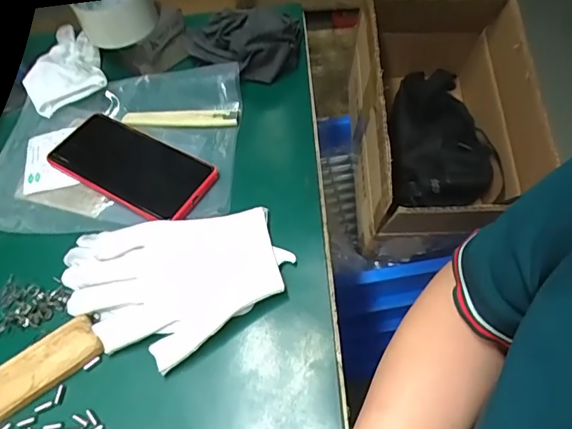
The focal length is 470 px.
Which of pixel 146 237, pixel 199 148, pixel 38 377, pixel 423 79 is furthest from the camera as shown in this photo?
pixel 423 79

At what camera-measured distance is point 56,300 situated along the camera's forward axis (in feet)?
1.265

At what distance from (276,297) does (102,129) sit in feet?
0.859

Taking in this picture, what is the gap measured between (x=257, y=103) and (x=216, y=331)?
259mm

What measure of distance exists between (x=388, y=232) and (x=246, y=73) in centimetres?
25.1

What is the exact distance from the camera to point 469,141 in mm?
677

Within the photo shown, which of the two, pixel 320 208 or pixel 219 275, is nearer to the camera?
pixel 219 275

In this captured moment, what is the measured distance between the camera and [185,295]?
364 mm

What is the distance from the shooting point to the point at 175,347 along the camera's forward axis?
0.347 meters

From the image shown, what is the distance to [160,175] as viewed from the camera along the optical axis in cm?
43.6

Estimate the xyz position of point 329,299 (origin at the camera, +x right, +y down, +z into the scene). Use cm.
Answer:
(3.4, 6.7, 36.7)

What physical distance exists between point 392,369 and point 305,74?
1.138 feet

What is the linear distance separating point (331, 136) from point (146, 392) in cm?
56.3

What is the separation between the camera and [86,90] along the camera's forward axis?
48.9 cm

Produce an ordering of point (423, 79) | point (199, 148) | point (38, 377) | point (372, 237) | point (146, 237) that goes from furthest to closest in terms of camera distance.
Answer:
point (423, 79) → point (372, 237) → point (199, 148) → point (146, 237) → point (38, 377)

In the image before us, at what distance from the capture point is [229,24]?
0.523 m

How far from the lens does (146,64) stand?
20.35 inches

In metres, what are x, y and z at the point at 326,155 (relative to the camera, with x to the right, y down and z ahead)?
(0.066, -0.097, 0.770)

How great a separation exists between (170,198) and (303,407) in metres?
0.212

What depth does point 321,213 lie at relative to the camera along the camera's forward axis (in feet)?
1.367

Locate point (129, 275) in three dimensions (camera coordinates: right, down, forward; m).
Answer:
(-0.129, 0.050, 0.385)

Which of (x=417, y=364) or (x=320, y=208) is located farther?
(x=320, y=208)

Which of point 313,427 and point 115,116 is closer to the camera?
point 313,427
